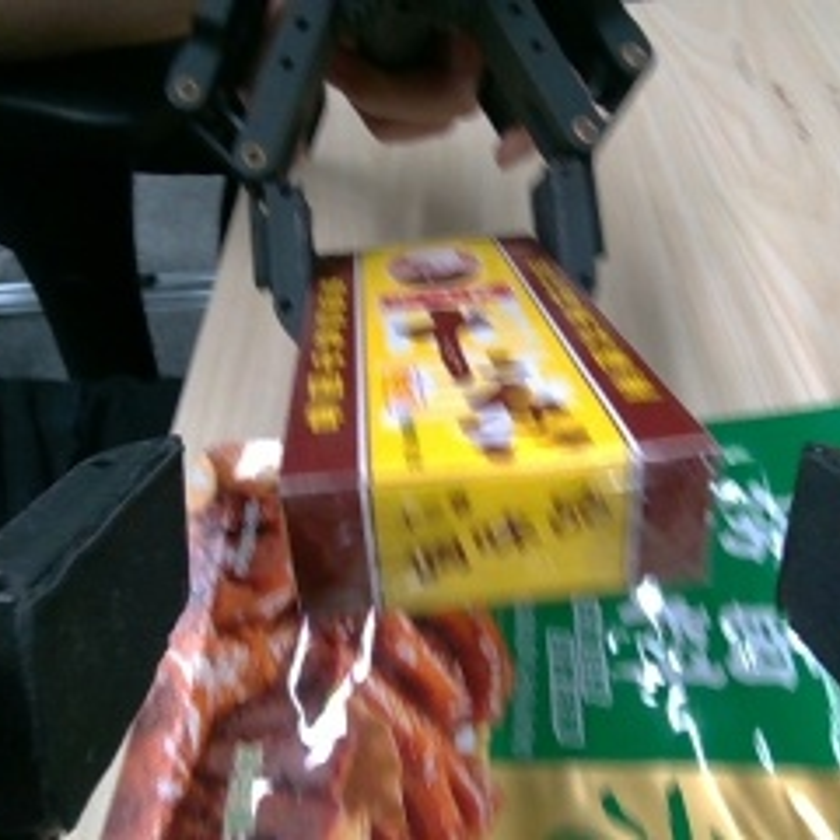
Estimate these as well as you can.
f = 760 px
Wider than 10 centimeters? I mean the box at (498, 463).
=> nope
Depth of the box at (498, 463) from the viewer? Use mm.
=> Looks like 113 millimeters.
